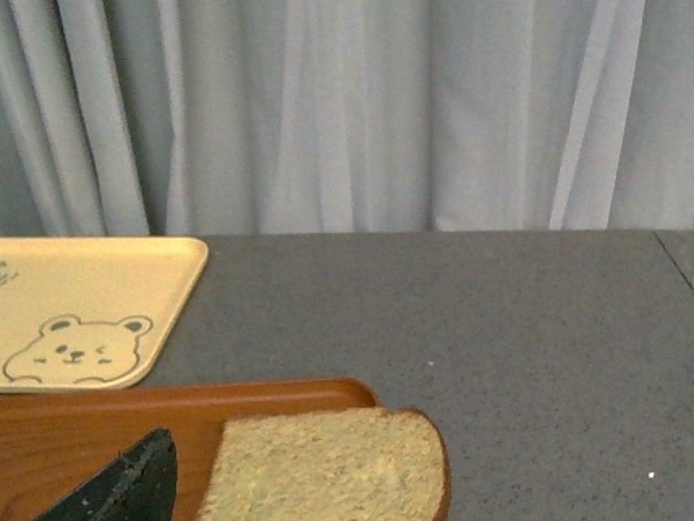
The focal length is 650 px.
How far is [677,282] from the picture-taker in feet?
1.928

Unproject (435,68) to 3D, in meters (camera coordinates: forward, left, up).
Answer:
(0.603, -0.083, 0.176)

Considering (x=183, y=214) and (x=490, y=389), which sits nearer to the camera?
(x=490, y=389)

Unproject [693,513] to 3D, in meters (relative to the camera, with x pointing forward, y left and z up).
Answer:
(0.361, -0.207, -0.151)

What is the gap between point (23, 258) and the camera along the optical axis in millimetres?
684

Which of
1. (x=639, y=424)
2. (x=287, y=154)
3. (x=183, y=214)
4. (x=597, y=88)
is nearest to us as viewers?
(x=639, y=424)

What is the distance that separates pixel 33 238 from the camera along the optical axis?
2.409 feet

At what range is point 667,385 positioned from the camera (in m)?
0.461

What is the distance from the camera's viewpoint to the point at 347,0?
1.880 ft

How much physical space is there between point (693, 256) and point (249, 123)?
1.520 feet

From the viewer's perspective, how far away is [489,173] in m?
0.632

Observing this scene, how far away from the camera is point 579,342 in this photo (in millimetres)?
514

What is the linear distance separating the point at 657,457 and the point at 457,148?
340 mm

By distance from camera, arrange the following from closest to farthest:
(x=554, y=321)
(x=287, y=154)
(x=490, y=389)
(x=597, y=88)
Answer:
(x=490, y=389), (x=554, y=321), (x=597, y=88), (x=287, y=154)

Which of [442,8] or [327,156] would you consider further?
[327,156]

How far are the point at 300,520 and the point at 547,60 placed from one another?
0.442 metres

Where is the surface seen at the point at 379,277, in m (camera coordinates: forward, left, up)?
(0.621, -0.032, -0.017)

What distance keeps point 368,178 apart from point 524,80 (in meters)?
0.183

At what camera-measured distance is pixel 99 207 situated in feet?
2.334

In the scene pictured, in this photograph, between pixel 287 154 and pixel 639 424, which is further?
pixel 287 154

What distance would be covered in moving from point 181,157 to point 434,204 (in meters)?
0.260

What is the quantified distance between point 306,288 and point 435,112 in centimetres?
20.9

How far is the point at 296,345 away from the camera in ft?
1.741
